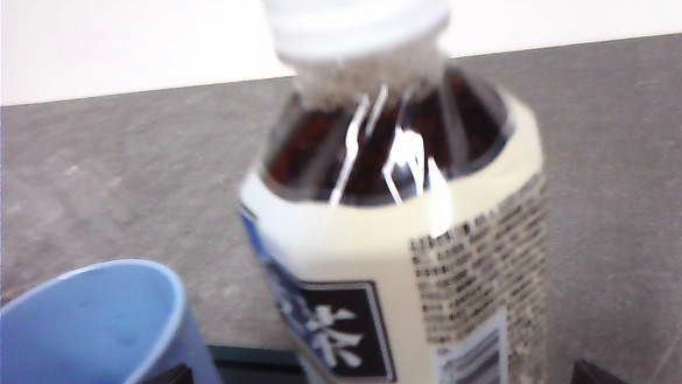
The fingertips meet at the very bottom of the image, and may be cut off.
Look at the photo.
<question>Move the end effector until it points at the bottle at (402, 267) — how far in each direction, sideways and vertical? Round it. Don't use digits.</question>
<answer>Right: zero centimetres / up: four centimetres.</answer>
